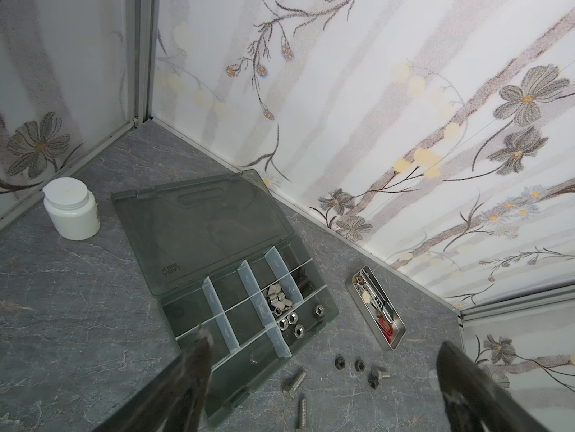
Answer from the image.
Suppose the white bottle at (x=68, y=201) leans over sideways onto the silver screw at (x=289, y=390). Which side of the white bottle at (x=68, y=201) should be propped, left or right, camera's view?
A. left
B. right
B
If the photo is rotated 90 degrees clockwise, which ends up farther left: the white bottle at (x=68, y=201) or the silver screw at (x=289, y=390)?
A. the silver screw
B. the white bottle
A
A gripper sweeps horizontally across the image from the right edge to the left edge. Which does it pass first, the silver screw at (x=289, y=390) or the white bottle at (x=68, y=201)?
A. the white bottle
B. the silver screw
B
